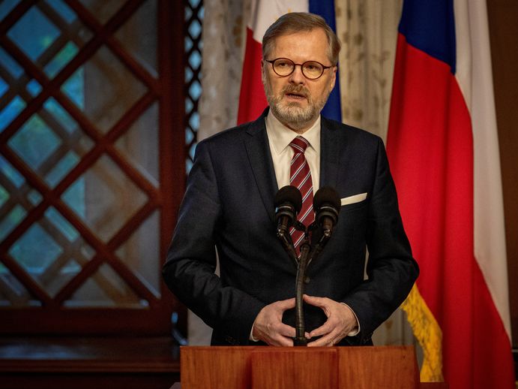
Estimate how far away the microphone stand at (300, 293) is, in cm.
386.2
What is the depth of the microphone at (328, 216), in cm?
393.5
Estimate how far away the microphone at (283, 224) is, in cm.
392.0
